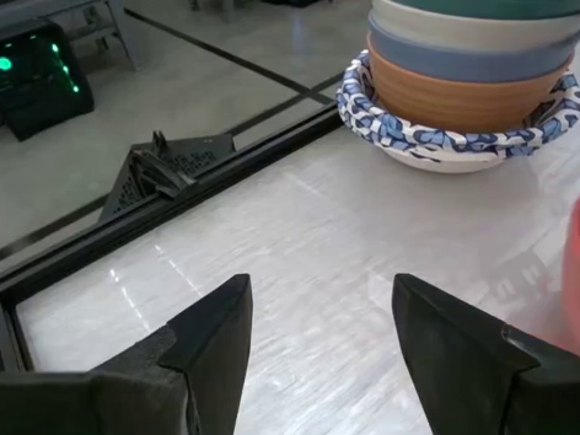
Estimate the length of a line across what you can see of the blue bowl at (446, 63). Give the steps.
Real size ≈ 12.3 cm
Edge pixels: (372, 43), (568, 57)
Apparent size = √((568 - 372)² + (57 - 43)²) = 196 px
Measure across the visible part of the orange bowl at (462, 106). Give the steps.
Real size ≈ 11.2 cm
Edge pixels: (375, 84), (545, 94)
Apparent size = √((545 - 375)² + (94 - 84)²) = 170 px
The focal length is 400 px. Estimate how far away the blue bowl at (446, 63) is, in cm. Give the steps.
Distance = focal length · real size / apparent size = 400 · 12.3 / 196 = 25.1 cm
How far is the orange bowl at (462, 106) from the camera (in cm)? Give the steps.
Distance = focal length · real size / apparent size = 400 · 11.2 / 170 = 26.4 cm
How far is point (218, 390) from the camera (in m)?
0.07
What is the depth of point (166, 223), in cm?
34.1
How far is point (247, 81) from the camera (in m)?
2.00
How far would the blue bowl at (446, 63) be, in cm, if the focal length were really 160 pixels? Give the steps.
Distance = focal length · real size / apparent size = 160 · 12.3 / 196 = 10.0 cm
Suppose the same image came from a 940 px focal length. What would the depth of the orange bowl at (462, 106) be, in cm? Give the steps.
Distance = focal length · real size / apparent size = 940 · 11.2 / 170 = 61.9 cm
